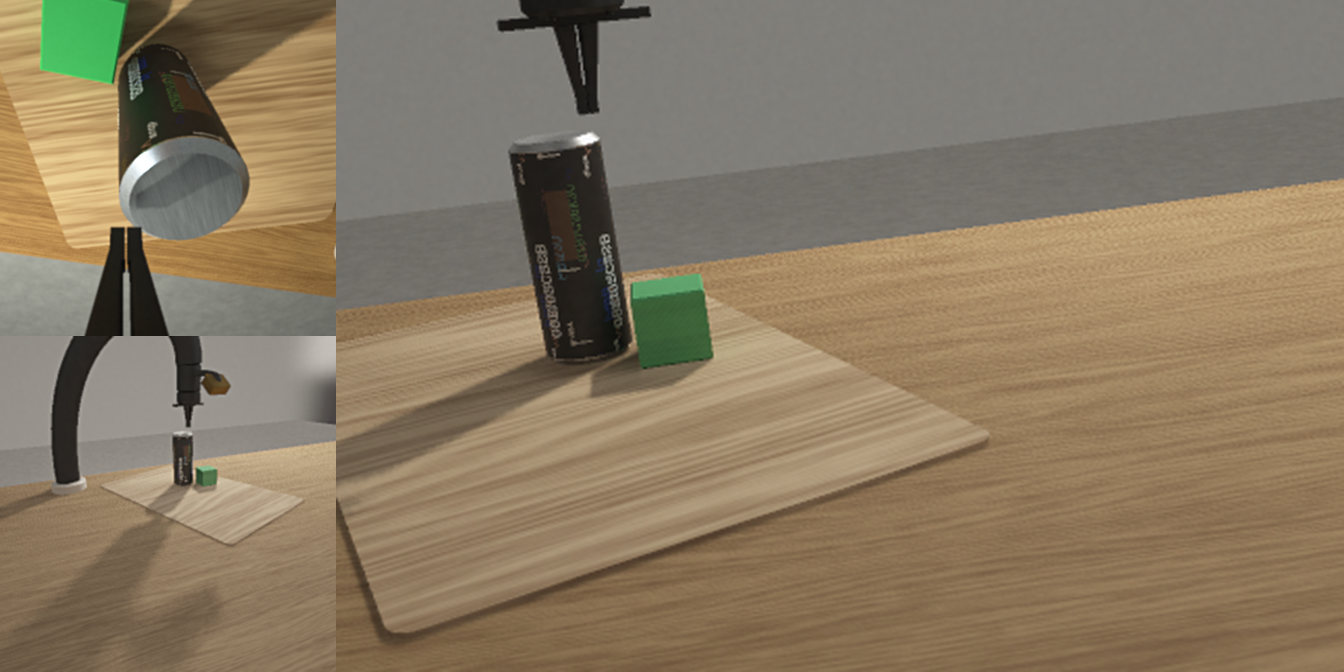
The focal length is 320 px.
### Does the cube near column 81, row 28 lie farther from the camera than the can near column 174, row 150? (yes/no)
Yes.

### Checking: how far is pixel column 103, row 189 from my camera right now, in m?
In camera coordinates, pixel column 103, row 189 has a depth of 0.285 metres.

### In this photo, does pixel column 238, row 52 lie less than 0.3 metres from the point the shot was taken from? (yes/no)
Yes.

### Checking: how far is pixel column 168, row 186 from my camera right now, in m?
The camera is separated from pixel column 168, row 186 by 0.123 metres.

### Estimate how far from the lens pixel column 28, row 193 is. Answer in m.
Pixel column 28, row 193 has a depth from the camera of 0.279 metres.

